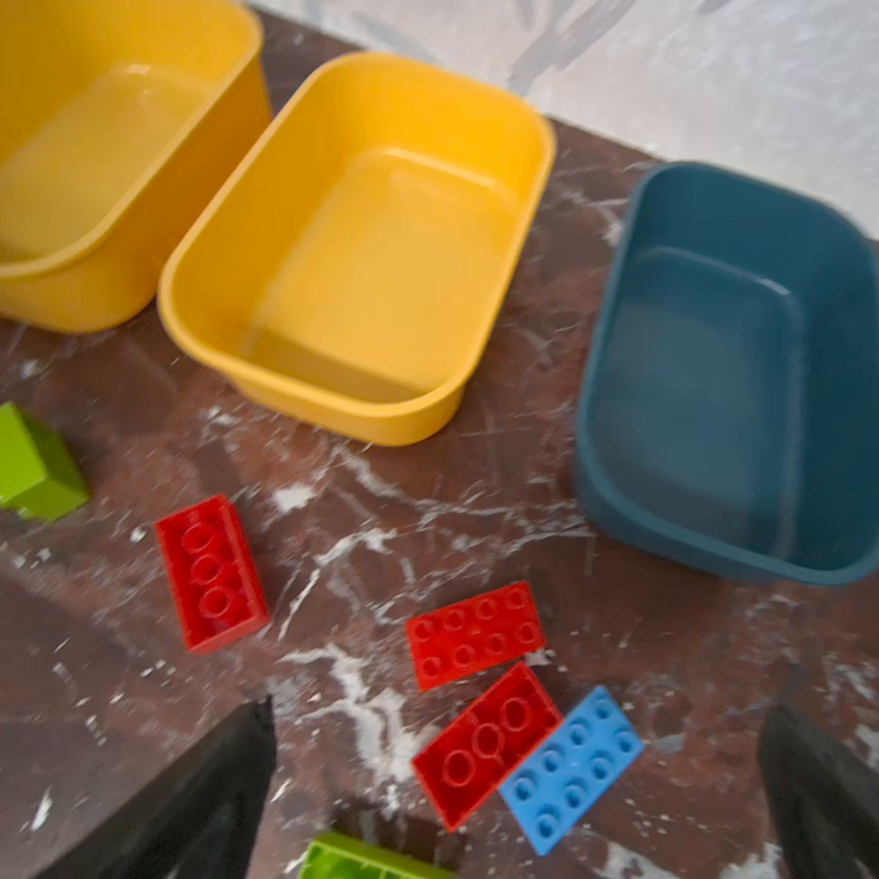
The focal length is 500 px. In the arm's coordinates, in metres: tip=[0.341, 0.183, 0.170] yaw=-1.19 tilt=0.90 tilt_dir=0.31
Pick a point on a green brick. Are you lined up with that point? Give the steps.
Green brick: at (28, 468)
Where the gripper would land, going straight down: (476, 702)
Error right in the image ~ -0.217 m
Error up in the image ~ 0.096 m
Image right, in the arm's axes = (cos(yaw), sin(yaw)) = (cos(-1.19), sin(-1.19)) = (0.372, -0.928)
Image up, in the arm's axes = (-sin(yaw), cos(yaw)) = (0.928, 0.372)
Move = error right * image right + error up * image up = -0.217 * (0.372, -0.928) + 0.096 * (0.928, 0.372) = (0.008, 0.237) m
New position = tip + move = (0.341, 0.183) + (0.008, 0.237) = (0.349, 0.420) m
Distance to move = sqrt(0.008**2 + 0.237**2) = 0.237 m
Lined up (within 0.02 m)? 0.237 >= 0.02, so no
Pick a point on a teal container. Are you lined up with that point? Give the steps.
Teal container: at (736, 459)
Where the gripper would land, going straight down: (476, 702)
Error right in the image ~ 0.163 m
Error up in the image ~ 0.128 m
Image right, in the arm's axes = (cos(yaw), sin(yaw)) = (cos(-1.19), sin(-1.19)) = (0.372, -0.928)
Image up, in the arm's axes = (-sin(yaw), cos(yaw)) = (0.928, 0.372)
Move = error right * image right + error up * image up = 0.163 * (0.372, -0.928) + 0.128 * (0.928, 0.372) = (0.179, -0.104) m
New position = tip + move = (0.341, 0.183) + (0.179, -0.104) = (0.520, 0.079) m
Distance to move = sqrt(0.179**2 + (-0.104)**2) = 0.207 m
Lined up (within 0.02 m)? 0.207 >= 0.02, so no
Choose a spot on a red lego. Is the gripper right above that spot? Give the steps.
Red lego: at (463, 767)
Where the gripper would land, going straight down: (476, 702)
Error right in the image ~ -0.005 m
Error up in the image ~ -0.025 m
Image right, in the arm's axes = (cos(yaw), sin(yaw)) = (cos(-1.19), sin(-1.19)) = (0.372, -0.928)
Image up, in the arm's axes = (-sin(yaw), cos(yaw)) = (0.928, 0.372)
Move = error right * image right + error up * image up = -0.005 * (0.372, -0.928) + (-0.025) * (0.928, 0.372) = (-0.025, -0.005) m
New position = tip + move = (0.341, 0.183) + (-0.025, -0.005) = (0.316, 0.178) m
Distance to move = sqrt((-0.025)**2 + (-0.005)**2) = 0.025 m
Lined up (within 0.02 m)? 0.025 >= 0.02, so no
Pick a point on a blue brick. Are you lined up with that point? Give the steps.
Blue brick: at (590, 748)
Where the gripper would land, going straight down: (476, 702)
Error right in the image ~ 0.054 m
Error up in the image ~ -0.019 m
Image right, in the arm's axes = (cos(yaw), sin(yaw)) = (cos(-1.19), sin(-1.19)) = (0.372, -0.928)
Image up, in the arm's axes = (-sin(yaw), cos(yaw)) = (0.928, 0.372)
Move = error right * image right + error up * image up = 0.054 * (0.372, -0.928) + (-0.019) * (0.928, 0.372) = (0.002, -0.057) m
New position = tip + move = (0.341, 0.183) + (0.002, -0.057) = (0.343, 0.126) m
Distance to move = sqrt(0.002**2 + (-0.057)**2) = 0.057 m
Lined up (within 0.02 m)? 0.057 >= 0.02, so no
